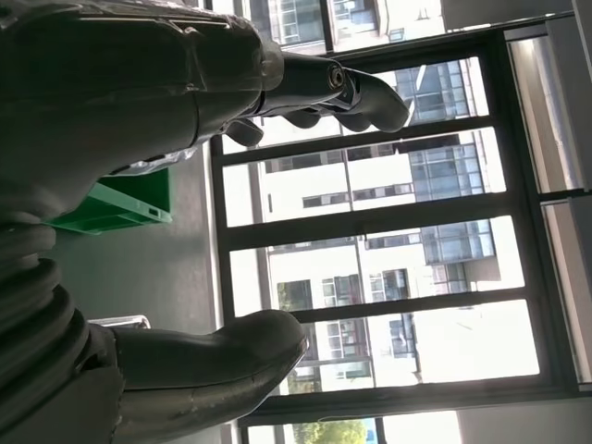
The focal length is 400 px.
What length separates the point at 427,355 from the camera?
6.615 ft

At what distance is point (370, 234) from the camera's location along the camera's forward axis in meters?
2.186

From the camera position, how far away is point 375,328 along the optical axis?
210.0cm

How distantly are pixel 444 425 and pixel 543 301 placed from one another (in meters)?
0.775

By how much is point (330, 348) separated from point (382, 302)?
0.369 m

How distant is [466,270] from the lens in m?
2.045

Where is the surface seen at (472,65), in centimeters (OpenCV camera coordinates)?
(98.3, -87.4, 219.2)

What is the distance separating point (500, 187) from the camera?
206.0 cm

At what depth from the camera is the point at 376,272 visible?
7.074 ft

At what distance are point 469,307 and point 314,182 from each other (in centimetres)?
107.0

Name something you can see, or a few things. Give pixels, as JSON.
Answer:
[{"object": "green box", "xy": [119, 204]}]

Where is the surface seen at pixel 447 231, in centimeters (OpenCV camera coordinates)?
(80.8, 5.3, 210.5)

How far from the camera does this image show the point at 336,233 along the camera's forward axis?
2.222 meters

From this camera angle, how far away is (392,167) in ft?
7.344

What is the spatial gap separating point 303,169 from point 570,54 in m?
1.456
